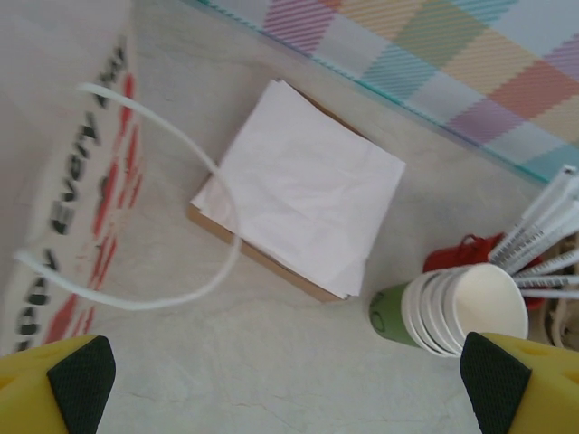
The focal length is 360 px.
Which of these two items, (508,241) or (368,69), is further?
(368,69)

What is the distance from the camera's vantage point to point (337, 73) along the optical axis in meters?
0.572

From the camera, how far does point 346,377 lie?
1.447 ft

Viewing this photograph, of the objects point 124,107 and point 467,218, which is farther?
point 467,218

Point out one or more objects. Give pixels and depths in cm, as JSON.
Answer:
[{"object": "red-and-white gift bag", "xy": [63, 181], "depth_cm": 16.1}]

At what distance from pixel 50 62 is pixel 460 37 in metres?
0.479

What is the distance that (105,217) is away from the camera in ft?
0.818

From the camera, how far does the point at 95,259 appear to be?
10.24 inches

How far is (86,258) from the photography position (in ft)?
0.737

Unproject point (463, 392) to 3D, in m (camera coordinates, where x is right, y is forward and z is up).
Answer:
(0.249, 0.489, -0.243)

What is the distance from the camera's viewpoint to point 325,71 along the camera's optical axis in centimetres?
56.1

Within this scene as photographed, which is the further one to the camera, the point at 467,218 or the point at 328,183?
the point at 467,218

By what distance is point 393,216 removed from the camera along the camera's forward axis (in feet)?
1.727

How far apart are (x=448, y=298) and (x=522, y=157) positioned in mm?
463

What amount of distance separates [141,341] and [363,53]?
0.496 m

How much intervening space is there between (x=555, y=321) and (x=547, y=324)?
0.013m

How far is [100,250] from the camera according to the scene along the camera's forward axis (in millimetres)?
271

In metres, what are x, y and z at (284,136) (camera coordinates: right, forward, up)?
(0.000, 0.429, 0.099)
